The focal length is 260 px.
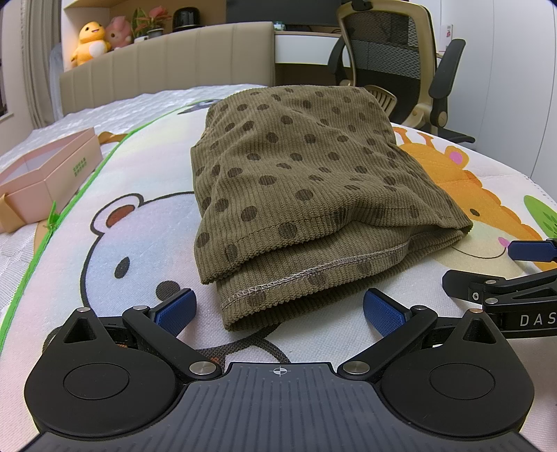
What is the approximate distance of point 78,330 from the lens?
0.215 ft

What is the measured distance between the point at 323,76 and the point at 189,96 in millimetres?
711

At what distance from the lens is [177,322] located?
10.7cm

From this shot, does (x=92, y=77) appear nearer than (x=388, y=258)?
No

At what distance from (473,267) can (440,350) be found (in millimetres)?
151

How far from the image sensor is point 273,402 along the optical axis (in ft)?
0.162

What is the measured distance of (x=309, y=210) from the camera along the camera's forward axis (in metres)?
0.132

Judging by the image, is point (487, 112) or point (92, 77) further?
point (92, 77)

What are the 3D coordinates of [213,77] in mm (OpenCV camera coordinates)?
(-320, -727, 1053)

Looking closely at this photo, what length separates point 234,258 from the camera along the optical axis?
12.6 cm

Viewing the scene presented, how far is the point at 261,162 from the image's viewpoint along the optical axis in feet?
0.537

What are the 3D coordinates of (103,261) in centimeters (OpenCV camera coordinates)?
(-13.7, 2.4, 16.6)

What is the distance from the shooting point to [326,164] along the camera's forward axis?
0.180 metres

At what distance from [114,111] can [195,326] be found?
3.611 feet

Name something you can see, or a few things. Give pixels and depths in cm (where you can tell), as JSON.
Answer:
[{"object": "folded garment", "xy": [296, 188], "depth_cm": 14.0}, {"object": "pink box", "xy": [45, 174]}]

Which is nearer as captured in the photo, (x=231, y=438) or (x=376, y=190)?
(x=231, y=438)

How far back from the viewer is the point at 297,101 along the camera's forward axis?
8.27 inches

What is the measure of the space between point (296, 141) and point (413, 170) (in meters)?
0.113
